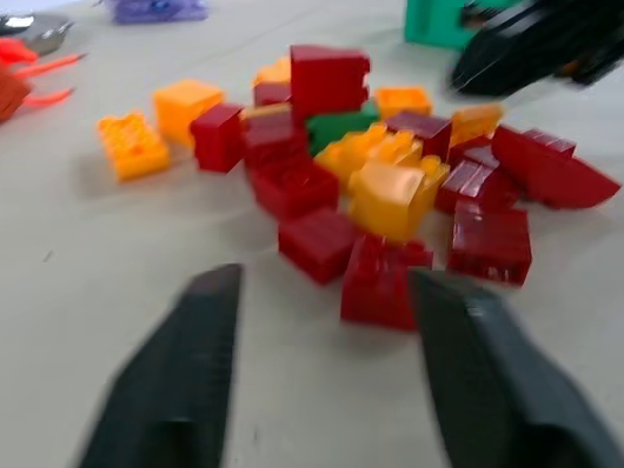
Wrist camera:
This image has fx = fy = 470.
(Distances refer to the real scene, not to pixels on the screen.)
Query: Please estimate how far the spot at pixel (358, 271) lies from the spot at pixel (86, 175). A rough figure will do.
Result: around 194 mm
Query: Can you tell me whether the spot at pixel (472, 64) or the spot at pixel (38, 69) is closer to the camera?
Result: the spot at pixel (472, 64)
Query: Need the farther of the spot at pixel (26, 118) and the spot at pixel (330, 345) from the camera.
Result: the spot at pixel (26, 118)
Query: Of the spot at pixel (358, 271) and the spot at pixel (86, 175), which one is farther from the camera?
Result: the spot at pixel (86, 175)
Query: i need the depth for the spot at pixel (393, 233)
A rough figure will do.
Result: around 206 mm
